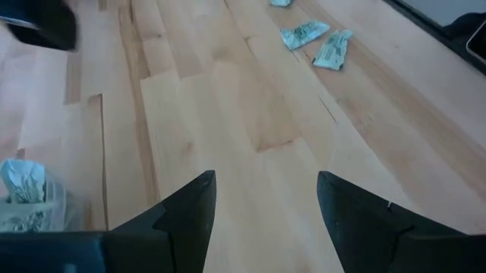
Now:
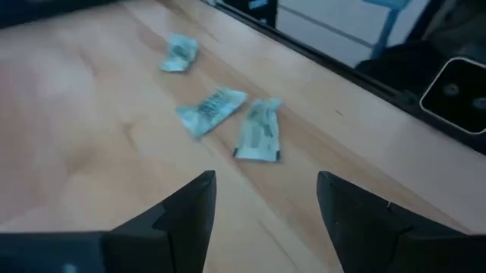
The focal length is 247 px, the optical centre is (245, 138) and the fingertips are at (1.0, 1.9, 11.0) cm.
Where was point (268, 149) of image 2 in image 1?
[335, 62]
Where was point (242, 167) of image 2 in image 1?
[316, 70]
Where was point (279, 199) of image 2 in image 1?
[336, 90]
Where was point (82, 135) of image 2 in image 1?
[219, 40]
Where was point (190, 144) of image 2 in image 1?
[285, 53]
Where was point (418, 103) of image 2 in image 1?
[465, 45]
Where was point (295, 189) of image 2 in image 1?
[347, 87]
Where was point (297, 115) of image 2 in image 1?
[362, 44]
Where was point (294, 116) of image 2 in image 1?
[359, 44]
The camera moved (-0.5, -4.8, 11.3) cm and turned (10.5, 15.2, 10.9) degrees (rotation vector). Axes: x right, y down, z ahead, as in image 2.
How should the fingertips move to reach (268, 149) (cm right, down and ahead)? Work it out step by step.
In image 1: (335, 62)
Lens distortion: small
Corrected for the turn = (335, 62) rotated by (-10.5, -15.2, -10.9) degrees = (254, 104)
Shift in y = 104 - 149 = -45 px
Pixels from centre = 104 - 138 = -34 px
Depth = (focal length * move down - pixels from centre * move ahead) / shift = (247 * (-4.8) - (-34) * 11.3) / (-45) = (-1185.6 - (-384.2)) / (-45) = -801.4 / (-45) = 17.8 cm
Right of the camera = (x - centre x) * depth / focal length = (268 - 245) * 17.8 / 247 = 1.7 cm
Down from the camera = (y - centre y) * depth / focal length = (149 - 138) * 17.8 / 247 = 0.8 cm
Offset = (right, down, depth) - fingertips = (1.7, 0.8, 17.8) - (1.0, 1.9, 11.0) = (0.7, -1.1, 6.8) cm
Between the fingers? no
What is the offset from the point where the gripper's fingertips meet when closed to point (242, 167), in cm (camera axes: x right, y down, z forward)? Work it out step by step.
In image 1: (316, 70)
Lens distortion: small
Corrected for the turn = (316, 70) rotated by (-10.5, -15.2, -10.9) degrees = (239, 113)
Shift in y = 113 - 167 = -54 px
Pixels from centre = 113 - 138 = -25 px
Depth = (focal length * move down - pixels from centre * move ahead) / shift = (247 * (-4.8) - (-25) * 11.3) / (-54) = (-1185.6 - (-282.5)) / (-54) = -903.1 / (-54) = 16.7 cm
Right of the camera = (x - centre x) * depth / focal length = (242 - 245) * 16.7 / 247 = -0.2 cm
Down from the camera = (y - centre y) * depth / focal length = (167 - 138) * 16.7 / 247 = 2.0 cm
Offset = (right, down, depth) - fingertips = (-0.2, 2.0, 16.7) - (1.0, 1.9, 11.0) = (-1.2, 0.1, 5.7) cm
Between the fingers? no
